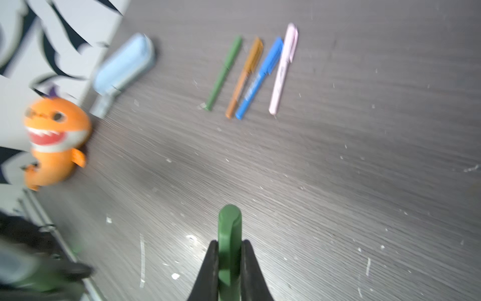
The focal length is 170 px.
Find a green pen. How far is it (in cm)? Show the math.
Position in the image: (236, 46)
Edge pixels: (206, 110), (241, 36)
Apparent span = sqrt((241 - 206)^2 + (110 - 36)^2) = 82 px
Real span ≈ 14.6 cm
Distance = focal length * real span / apparent span = 170 * 14.6 / 82 = 30.3 cm
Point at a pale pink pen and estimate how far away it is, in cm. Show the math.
Position in the image: (291, 33)
Edge pixels: (274, 115), (294, 25)
Apparent span = sqrt((294 - 274)^2 + (115 - 25)^2) = 92 px
Real span ≈ 14.3 cm
Distance = focal length * real span / apparent span = 170 * 14.3 / 92 = 26.4 cm
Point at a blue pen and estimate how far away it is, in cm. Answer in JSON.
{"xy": [273, 58], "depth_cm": 27.5}
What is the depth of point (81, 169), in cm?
44.2
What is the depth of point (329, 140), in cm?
22.2
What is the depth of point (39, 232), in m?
0.18
